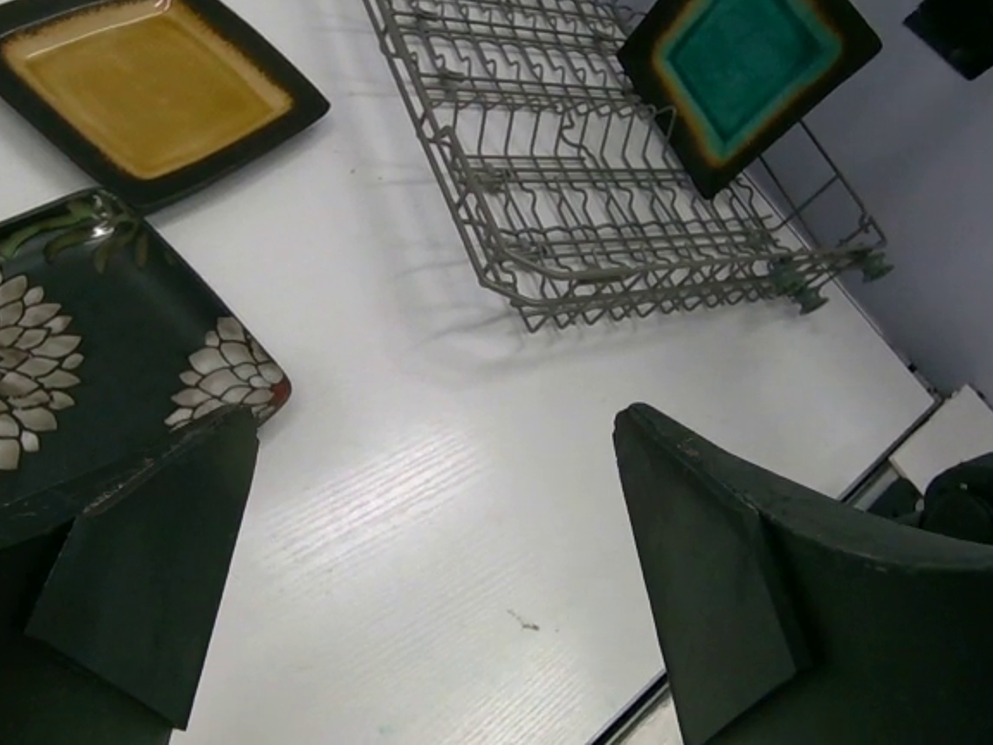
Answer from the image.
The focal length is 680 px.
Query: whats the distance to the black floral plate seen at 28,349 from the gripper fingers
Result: 0.333 meters.
